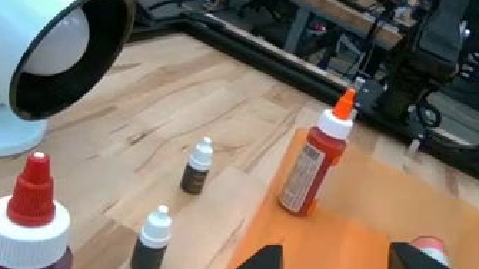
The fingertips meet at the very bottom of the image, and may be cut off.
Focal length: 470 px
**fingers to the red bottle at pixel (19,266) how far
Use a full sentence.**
The red bottle at pixel (19,266) lies roughly 121 millimeters from the fingertips.

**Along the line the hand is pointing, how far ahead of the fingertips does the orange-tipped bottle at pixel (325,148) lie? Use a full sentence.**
The axial distance from the jaws to the orange-tipped bottle at pixel (325,148) is 281 millimeters.

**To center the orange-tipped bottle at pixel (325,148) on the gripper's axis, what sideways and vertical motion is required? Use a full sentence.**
To line the gripper up with the orange-tipped bottle at pixel (325,148) in its own frame, it should move 12 millimeters right and 47 millimeters down.

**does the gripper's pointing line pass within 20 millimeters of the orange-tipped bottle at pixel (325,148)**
No

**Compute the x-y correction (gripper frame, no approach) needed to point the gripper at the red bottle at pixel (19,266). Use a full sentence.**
In the gripper's frame, pointing the fingers straight at the red bottle at pixel (19,266) calls for a shift of 108 millimeters left and 27 millimeters down.

